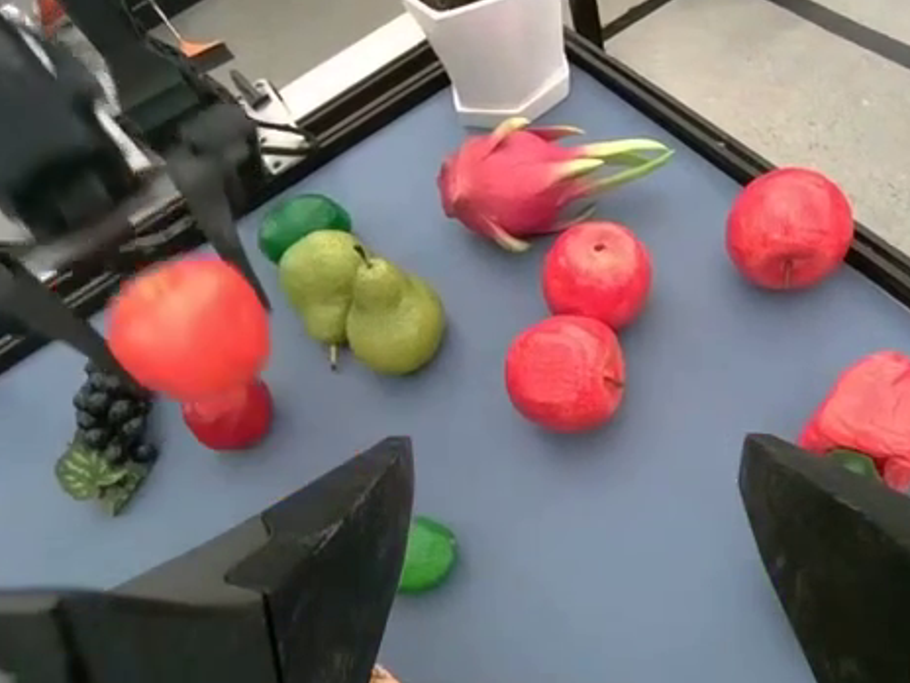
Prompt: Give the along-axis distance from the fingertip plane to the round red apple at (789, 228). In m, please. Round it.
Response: 0.32 meters or so.

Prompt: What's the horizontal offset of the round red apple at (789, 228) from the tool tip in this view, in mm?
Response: I'd say 169 millimeters to the right.

